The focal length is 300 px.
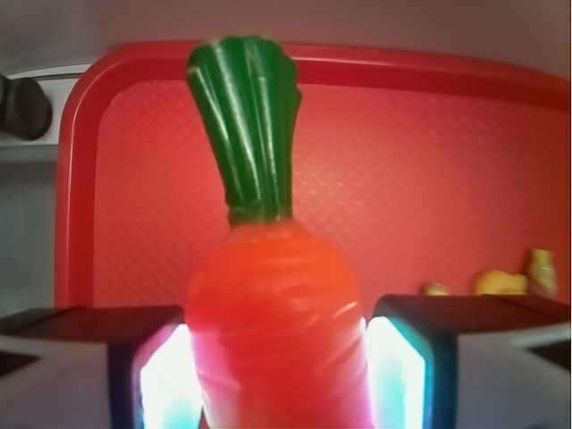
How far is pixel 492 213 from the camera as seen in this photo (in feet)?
0.627

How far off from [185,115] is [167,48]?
0.131 ft

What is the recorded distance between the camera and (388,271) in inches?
7.53

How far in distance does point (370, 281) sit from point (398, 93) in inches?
4.86

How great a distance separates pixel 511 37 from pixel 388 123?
0.085 m

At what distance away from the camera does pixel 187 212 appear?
0.188 m

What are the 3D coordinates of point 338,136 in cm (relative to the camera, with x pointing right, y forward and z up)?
(4.2, 18.7, 5.3)

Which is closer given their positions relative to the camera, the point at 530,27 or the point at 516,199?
the point at 530,27

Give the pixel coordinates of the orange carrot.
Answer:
(273,313)

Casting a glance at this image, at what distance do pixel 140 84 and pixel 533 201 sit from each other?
0.277 meters

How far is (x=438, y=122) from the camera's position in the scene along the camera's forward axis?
188 millimetres

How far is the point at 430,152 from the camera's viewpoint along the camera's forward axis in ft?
0.618

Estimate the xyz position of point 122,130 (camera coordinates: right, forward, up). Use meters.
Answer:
(-0.096, 0.186, 0.057)

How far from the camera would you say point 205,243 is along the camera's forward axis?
0.189 meters

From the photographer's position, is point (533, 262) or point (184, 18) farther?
point (533, 262)

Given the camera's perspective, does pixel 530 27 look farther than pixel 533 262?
No

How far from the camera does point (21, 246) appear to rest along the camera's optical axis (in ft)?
0.629

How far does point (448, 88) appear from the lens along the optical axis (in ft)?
0.604
